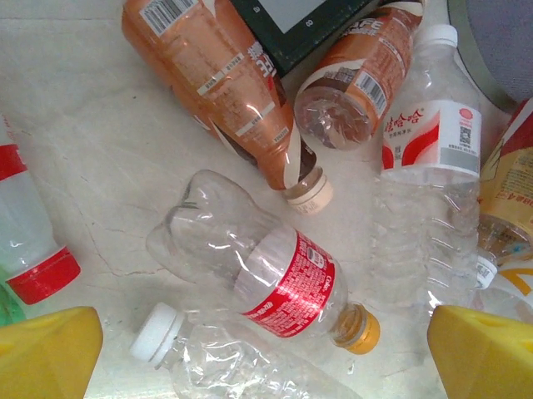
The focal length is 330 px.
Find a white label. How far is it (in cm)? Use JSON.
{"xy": [160, 14], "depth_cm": 15.7}
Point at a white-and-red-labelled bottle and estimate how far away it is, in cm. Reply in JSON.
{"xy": [215, 240], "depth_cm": 16.6}
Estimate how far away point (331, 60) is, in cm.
20.6
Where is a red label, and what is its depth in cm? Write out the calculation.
Location: (301, 295)
Edge pixels: (270, 330), (322, 250)
Apparent span = sqrt((322 - 270)**2 + (330 - 250)**2) = 95 px
Real span ~ 5.5 cm
Distance from the camera = focal length * real span / apparent span = 330 * 5.5 / 95 = 19.1 cm
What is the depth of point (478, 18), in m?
0.290
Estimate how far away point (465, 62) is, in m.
0.318
